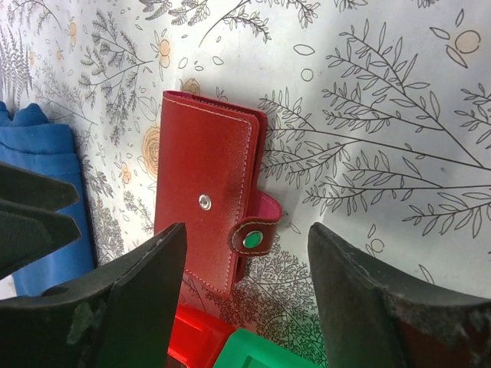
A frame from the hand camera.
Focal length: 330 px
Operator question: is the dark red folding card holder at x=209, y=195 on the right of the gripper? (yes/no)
No

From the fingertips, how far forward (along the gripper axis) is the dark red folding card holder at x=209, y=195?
~0.032 m

